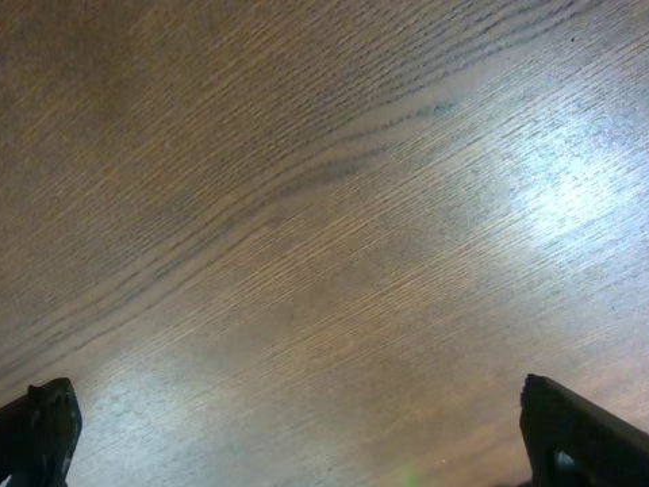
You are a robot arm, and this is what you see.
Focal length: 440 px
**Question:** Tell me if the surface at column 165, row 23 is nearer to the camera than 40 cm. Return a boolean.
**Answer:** True

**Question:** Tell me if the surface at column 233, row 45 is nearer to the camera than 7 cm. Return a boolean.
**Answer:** False

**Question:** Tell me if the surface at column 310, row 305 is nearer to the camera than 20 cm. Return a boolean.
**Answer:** False

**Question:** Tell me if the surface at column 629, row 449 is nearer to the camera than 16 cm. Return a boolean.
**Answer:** True

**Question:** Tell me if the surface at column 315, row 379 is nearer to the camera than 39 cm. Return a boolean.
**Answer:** True

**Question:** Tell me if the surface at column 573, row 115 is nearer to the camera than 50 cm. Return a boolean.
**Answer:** True

